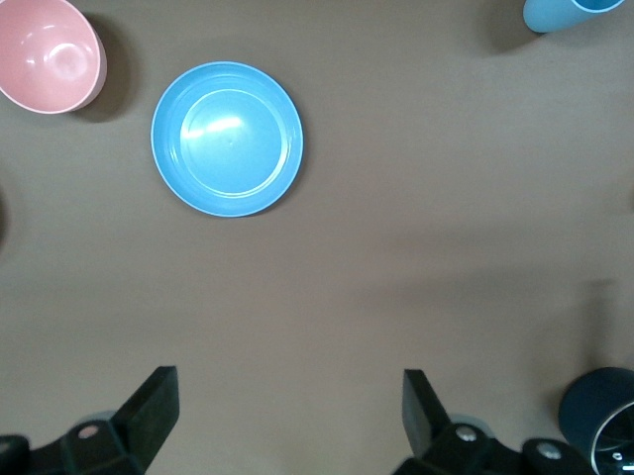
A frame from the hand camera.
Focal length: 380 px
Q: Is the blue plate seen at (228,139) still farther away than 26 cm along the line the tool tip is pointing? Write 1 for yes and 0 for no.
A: 1
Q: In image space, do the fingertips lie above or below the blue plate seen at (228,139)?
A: Below.
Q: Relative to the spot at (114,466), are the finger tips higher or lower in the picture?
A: Higher.
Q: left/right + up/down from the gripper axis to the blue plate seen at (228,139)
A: Left by 0.109 m, then up by 0.153 m.
